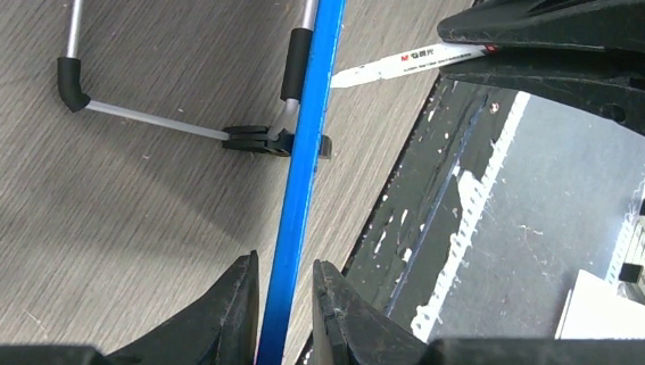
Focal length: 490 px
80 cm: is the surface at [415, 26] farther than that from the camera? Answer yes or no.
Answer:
no
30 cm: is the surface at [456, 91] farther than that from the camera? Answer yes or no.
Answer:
yes
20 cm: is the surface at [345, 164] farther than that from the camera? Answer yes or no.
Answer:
yes
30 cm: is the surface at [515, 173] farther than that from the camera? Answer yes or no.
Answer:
yes
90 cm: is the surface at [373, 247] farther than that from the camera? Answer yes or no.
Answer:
no
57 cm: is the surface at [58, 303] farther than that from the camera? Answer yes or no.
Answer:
no
